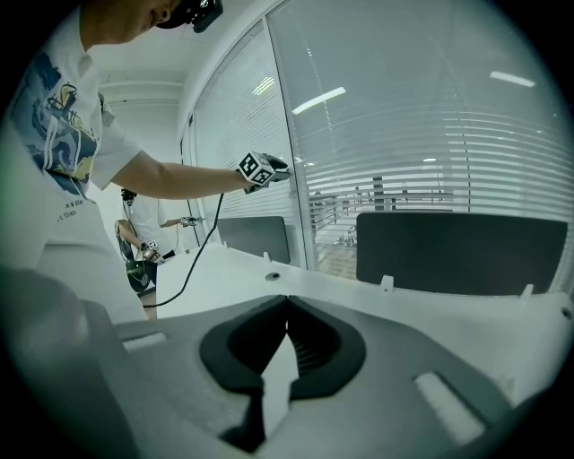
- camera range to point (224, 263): 0.790 m
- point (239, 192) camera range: 0.807 m
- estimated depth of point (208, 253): 1.012 m
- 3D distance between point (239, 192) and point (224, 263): 0.455 m
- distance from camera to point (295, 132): 0.484 m
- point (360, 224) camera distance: 0.390 m
